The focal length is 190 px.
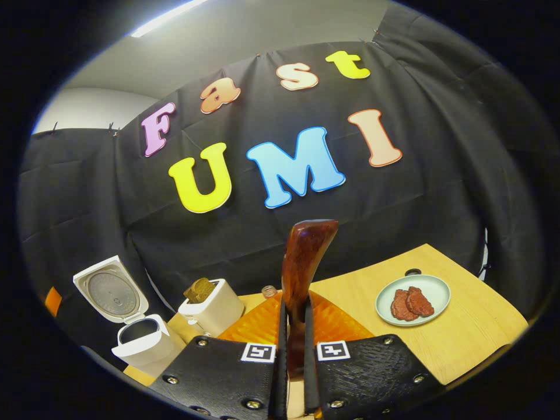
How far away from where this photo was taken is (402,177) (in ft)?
2.12

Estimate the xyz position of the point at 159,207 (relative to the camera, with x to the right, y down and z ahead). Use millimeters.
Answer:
(-639, -15, 842)

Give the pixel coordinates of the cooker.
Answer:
(143, 347)

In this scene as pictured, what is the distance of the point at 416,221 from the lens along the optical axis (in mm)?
649

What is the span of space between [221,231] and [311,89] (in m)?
0.85

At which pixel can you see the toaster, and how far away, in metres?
(210, 306), 0.457 metres

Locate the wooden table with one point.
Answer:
(473, 332)

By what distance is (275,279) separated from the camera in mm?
818

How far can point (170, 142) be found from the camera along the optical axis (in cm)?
80.8

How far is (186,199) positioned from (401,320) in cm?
96.4

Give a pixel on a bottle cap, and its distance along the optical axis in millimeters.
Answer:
(269, 290), 347 millimeters

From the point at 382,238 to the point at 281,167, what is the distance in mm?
537

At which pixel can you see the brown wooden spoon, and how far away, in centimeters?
[304, 256], 9.4 centimeters

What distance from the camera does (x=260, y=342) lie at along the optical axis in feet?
0.23

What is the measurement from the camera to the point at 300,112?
70.9 cm

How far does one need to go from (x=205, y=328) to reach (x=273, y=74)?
121.9 centimetres

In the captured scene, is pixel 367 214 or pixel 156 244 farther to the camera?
pixel 156 244

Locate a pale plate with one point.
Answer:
(432,289)

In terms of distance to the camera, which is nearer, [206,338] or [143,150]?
[206,338]

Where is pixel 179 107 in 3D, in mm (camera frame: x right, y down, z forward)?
(-575, -653, 784)

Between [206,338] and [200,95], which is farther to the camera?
[200,95]

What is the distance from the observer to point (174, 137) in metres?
0.80

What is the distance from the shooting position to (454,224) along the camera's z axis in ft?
1.78
